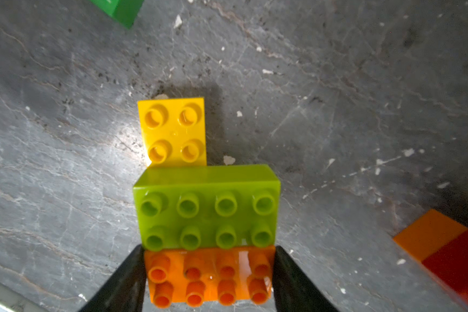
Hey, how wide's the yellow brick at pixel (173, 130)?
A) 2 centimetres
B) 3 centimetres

B) 3 centimetres

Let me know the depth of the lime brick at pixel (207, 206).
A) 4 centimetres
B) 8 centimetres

B) 8 centimetres

